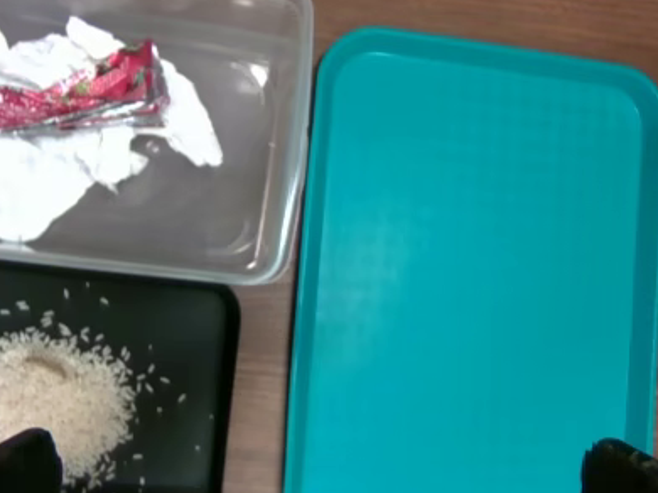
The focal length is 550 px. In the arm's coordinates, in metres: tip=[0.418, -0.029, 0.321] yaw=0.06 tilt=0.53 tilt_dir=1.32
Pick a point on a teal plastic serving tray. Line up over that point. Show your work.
Teal plastic serving tray: at (478, 299)
Where the gripper would land: (247, 330)
Error right in the image ≈ 0.185 m
Error up in the image ≈ 0.025 m
Image right, in the arm's axes = (cos(yaw), sin(yaw)) = (cos(0.06), sin(0.06)) = (0.998, 0.060)
Image up, in the arm's axes = (-sin(yaw), cos(yaw)) = (-0.060, 0.998)
Move = error right · image right + error up · image up = 0.185 · (0.998, 0.060) + 0.025 · (-0.060, 0.998) = (0.183, 0.036) m
New position = tip + move = (0.418, -0.029) + (0.183, 0.036) = (0.601, 0.007) m
Distance to move = √(0.183² + 0.036²) = 0.187 m
Lined up before the move (within 0.02 m)? 0.187 ≥ 0.02, so no
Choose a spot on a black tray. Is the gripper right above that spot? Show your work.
Black tray: at (171, 318)
Where the gripper would land: (247, 330)
Error right in the image ≈ -0.057 m
Error up in the image ≈ 0.009 m
Image right, in the arm's axes = (cos(yaw), sin(yaw)) = (cos(0.06), sin(0.06)) = (0.998, 0.060)
Image up, in the arm's axes = (-sin(yaw), cos(yaw)) = (-0.060, 0.998)
Move = error right · image right + error up · image up = -0.057 · (0.998, 0.060) + 0.009 · (-0.060, 0.998) = (-0.057, 0.006) m
New position = tip + move = (0.418, -0.029) + (-0.057, 0.006) = (0.361, -0.023) m
Distance to move = √((-0.057)² + 0.006²) = 0.057 m
Lined up (within 0.02 m)? 0.057 ≥ 0.02, so no
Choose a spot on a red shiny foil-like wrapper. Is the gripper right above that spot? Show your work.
Red shiny foil-like wrapper: at (117, 95)
Where the gripper would land: (247, 330)
Error right in the image ≈ -0.091 m
Error up in the image ≈ 0.159 m
Image right, in the arm's axes = (cos(yaw), sin(yaw)) = (cos(0.06), sin(0.06)) = (0.998, 0.060)
Image up, in the arm's axes = (-sin(yaw), cos(yaw)) = (-0.060, 0.998)
Move = error right · image right + error up · image up = -0.091 · (0.998, 0.060) + 0.159 · (-0.060, 0.998) = (-0.100, 0.153) m
New position = tip + move = (0.418, -0.029) + (-0.100, 0.153) = (0.318, 0.124) m
Distance to move = √((-0.100)² + 0.153²) = 0.183 m
Lined up (within 0.02 m)? 0.183 ≥ 0.02, so no
